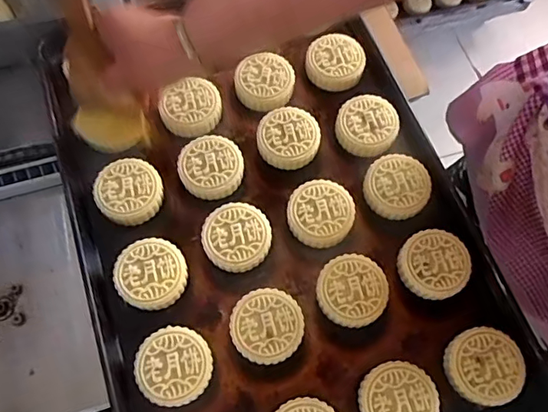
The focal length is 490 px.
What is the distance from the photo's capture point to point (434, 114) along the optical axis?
140.8 cm

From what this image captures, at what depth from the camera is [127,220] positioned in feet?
1.723

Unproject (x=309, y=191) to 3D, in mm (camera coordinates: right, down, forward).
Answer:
(39, -16, 527)

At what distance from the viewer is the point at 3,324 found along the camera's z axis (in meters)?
0.523

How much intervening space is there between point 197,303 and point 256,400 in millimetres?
114

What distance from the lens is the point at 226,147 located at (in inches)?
21.57

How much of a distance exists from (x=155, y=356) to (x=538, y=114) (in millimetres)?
439

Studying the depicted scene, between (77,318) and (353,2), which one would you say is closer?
(353,2)

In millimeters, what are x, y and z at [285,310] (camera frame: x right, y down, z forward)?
(11, 103, 481)

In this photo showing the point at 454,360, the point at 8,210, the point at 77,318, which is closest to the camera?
the point at 454,360

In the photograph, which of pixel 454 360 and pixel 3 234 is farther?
pixel 3 234

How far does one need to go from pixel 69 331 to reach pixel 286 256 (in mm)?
244

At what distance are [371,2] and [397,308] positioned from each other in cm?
30.2

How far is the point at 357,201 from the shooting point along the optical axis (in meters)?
0.554

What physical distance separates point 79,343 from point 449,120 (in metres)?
0.543

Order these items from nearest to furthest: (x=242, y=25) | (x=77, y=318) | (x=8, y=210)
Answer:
1. (x=242, y=25)
2. (x=77, y=318)
3. (x=8, y=210)

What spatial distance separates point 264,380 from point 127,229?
0.216 metres

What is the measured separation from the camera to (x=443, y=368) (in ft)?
1.567

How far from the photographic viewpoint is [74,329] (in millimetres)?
515

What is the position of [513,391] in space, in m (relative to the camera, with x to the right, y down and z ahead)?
(0.224, 0.173, 0.454)

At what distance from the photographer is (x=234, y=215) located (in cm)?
51.6

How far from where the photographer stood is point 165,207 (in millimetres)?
546

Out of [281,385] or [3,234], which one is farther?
[3,234]
